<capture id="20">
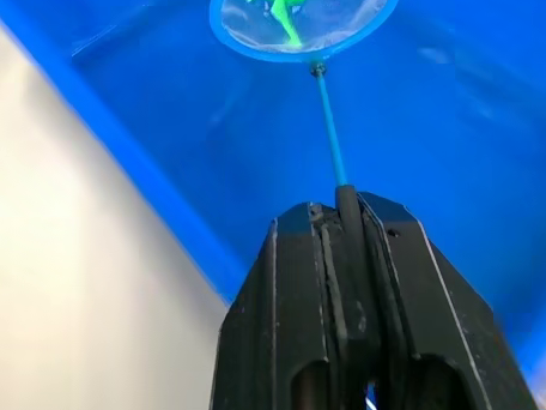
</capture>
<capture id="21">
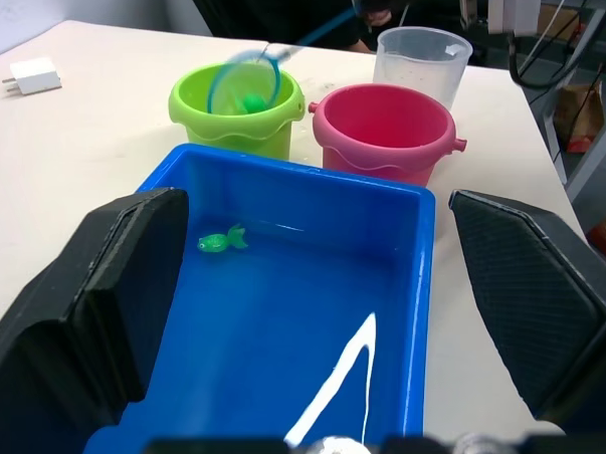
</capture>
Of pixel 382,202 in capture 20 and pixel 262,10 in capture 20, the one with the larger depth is pixel 262,10 in capture 20.
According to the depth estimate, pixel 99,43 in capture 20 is 28 cm from the camera.
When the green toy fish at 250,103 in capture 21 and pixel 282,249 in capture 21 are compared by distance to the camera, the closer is pixel 282,249 in capture 21.
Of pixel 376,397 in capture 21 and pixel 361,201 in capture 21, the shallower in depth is pixel 376,397 in capture 21.
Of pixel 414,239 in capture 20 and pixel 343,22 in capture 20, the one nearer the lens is pixel 414,239 in capture 20.
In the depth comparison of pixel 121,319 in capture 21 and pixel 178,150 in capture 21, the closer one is pixel 121,319 in capture 21.
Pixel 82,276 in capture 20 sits 22 cm from the camera.
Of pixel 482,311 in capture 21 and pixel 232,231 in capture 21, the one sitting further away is pixel 232,231 in capture 21.
